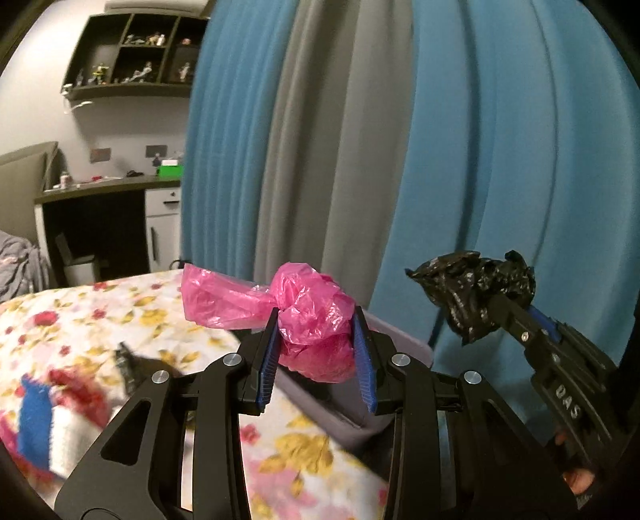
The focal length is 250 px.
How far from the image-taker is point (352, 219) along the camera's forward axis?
0.423 meters

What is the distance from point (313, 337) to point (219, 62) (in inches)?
43.14

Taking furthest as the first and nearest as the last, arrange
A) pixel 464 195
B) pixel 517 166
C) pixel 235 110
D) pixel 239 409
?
pixel 235 110 > pixel 464 195 > pixel 517 166 > pixel 239 409

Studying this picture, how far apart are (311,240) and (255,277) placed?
0.618 ft

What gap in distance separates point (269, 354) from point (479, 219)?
0.341 metres

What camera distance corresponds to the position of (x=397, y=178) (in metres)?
0.377

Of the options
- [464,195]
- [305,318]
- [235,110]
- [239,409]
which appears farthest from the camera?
[235,110]

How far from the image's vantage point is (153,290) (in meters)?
0.450

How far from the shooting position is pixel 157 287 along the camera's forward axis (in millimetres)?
465

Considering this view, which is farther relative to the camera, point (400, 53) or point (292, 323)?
point (400, 53)

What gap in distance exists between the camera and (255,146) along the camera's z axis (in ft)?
1.625

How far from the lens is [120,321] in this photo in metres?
0.333

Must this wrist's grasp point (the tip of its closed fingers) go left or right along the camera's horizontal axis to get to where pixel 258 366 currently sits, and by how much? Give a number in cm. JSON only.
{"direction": "left", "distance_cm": 2.0}

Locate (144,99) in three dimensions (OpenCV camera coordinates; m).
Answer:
(-1.249, -1.124, 1.158)

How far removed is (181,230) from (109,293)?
0.872 metres

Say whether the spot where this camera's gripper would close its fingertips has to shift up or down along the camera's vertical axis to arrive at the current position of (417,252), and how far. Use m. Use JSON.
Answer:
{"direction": "up", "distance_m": 0.038}

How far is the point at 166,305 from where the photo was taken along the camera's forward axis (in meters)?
0.417

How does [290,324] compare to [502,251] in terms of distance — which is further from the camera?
[502,251]

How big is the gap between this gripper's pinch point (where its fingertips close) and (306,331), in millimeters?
26

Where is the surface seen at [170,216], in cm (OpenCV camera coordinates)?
(-81.1, -21.4, 116.6)

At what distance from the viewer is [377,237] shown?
424 millimetres

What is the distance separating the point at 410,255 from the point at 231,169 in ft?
1.707

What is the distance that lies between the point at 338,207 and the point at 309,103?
208mm

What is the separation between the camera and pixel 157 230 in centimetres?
114.2

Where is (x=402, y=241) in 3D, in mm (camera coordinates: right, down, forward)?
(138, -21, 377)

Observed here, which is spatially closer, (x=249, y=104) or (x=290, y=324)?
(x=290, y=324)

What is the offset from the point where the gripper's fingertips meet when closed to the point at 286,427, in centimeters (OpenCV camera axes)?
(-3.7, 17.5, 11.0)
